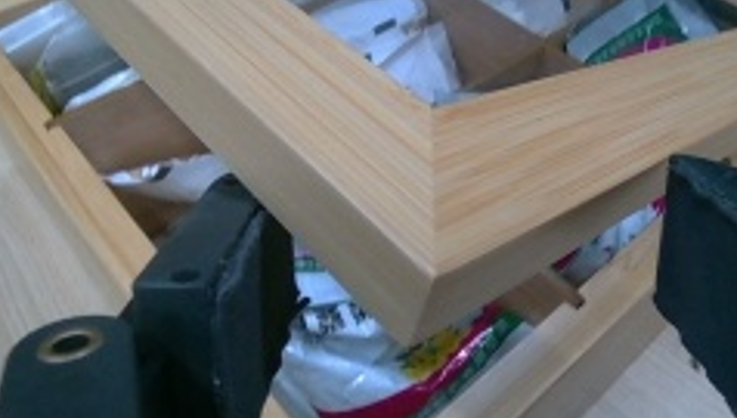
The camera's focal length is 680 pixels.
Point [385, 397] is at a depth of 169 millimeters.
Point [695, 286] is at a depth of 86 millimeters.
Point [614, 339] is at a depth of 171 millimeters.
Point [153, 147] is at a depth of 228 millimeters.
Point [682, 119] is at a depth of 128 millimeters.
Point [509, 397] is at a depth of 146 millimeters.
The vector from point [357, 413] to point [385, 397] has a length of 8 millimeters.
